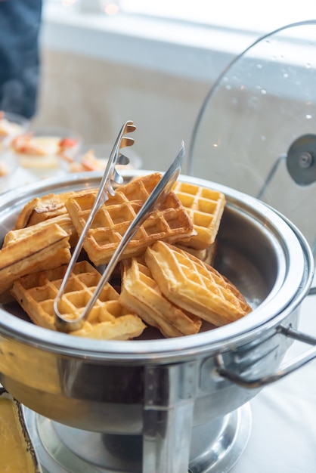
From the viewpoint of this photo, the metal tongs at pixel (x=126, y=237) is 33.4 in away.
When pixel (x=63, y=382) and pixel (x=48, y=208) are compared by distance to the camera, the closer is pixel (x=63, y=382).
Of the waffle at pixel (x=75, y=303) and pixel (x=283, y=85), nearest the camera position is the waffle at pixel (x=75, y=303).
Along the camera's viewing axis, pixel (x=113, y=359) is 29.1 in out.
